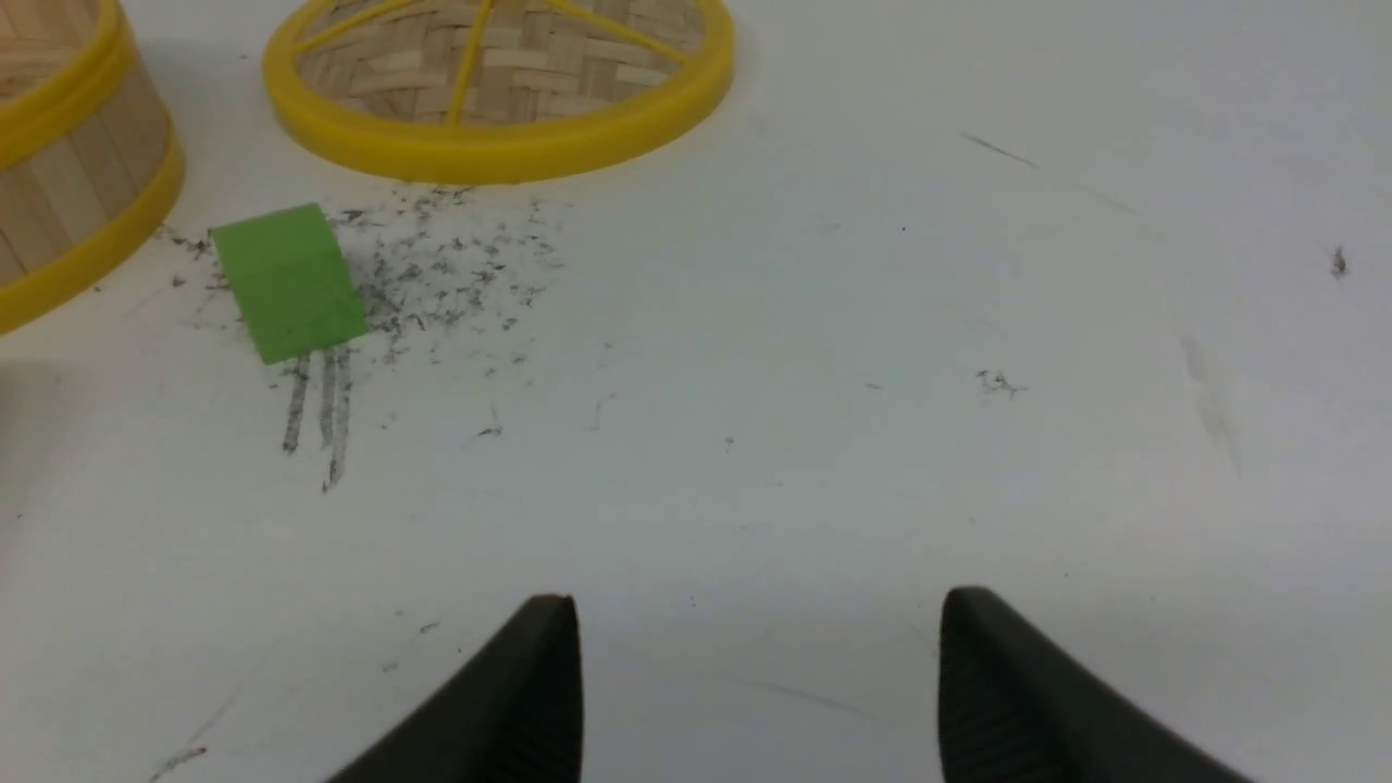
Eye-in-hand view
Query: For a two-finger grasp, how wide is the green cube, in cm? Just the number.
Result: 3.6
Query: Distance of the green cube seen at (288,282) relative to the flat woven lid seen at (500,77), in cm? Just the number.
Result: 15.4
